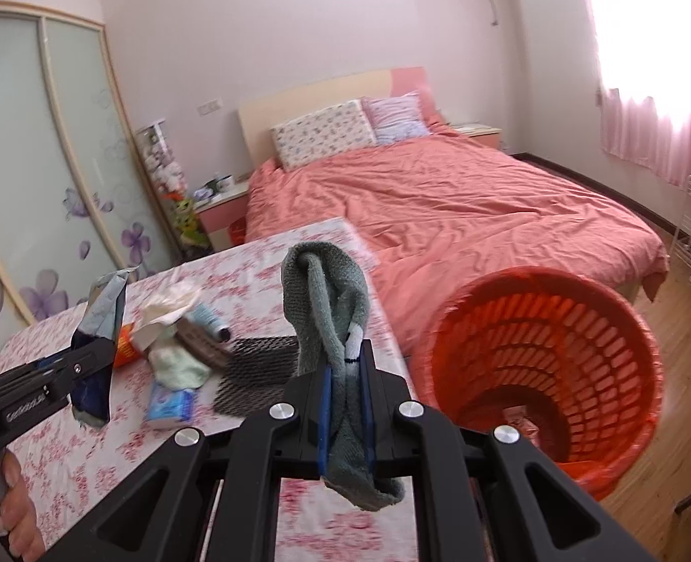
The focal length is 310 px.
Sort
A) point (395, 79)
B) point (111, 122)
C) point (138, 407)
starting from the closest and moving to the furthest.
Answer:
point (138, 407)
point (111, 122)
point (395, 79)

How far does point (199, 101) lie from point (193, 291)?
2.18 meters

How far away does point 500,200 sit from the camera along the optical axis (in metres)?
1.01

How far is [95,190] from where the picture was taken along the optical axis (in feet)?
4.30

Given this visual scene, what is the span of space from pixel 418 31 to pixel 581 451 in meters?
2.74

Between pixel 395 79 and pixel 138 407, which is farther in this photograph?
pixel 395 79

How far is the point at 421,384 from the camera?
25.6cm

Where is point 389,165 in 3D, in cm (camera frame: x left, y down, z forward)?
(-24.3, -64.7, 163.2)

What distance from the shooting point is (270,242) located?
53.6 cm

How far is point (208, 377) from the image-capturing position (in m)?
0.30

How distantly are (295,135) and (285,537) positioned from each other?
6.975ft

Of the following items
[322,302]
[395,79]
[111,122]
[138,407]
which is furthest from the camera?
[395,79]

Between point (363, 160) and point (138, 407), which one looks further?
point (363, 160)

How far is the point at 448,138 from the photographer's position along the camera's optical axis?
6.011 feet

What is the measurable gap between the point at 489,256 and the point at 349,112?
1663 millimetres

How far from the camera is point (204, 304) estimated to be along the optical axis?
0.42 meters

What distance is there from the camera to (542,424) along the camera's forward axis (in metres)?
0.38

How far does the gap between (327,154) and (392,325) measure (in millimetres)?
1606

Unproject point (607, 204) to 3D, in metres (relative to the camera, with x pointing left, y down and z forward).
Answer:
(-0.982, -0.280, 0.820)

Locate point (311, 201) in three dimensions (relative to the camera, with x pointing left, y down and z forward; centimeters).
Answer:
(15.7, -36.4, 138.2)

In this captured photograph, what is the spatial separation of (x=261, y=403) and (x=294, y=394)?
204 millimetres

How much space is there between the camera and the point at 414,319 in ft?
2.14

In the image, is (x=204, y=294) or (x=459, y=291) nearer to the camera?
(x=459, y=291)
